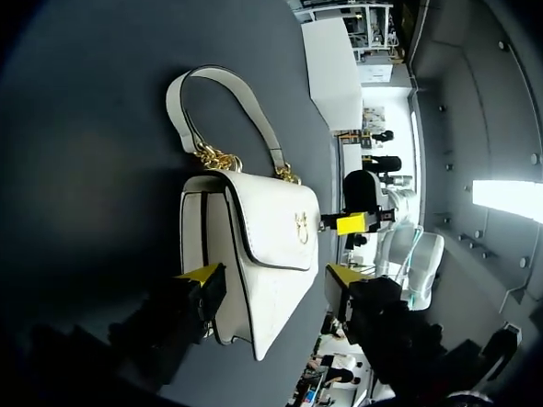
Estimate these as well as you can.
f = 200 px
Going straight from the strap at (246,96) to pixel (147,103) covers 4.5 in.
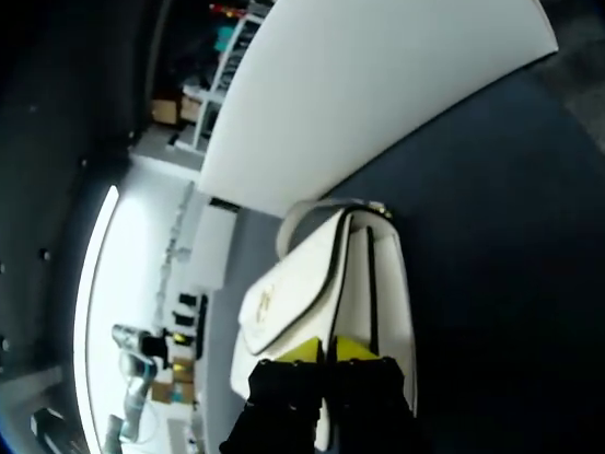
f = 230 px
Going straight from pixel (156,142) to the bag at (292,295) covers 163.7 in.
